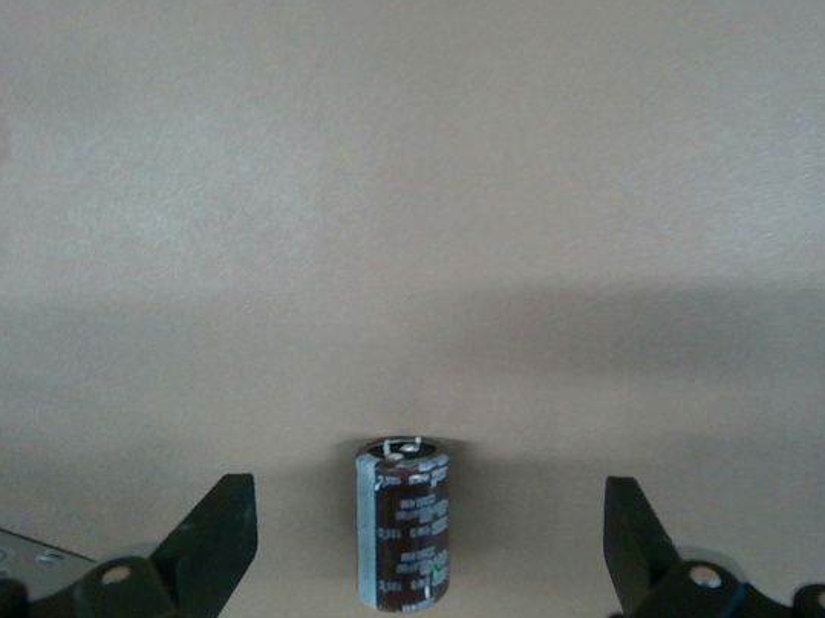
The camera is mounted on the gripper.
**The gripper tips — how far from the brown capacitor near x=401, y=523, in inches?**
approx. 0.7 in

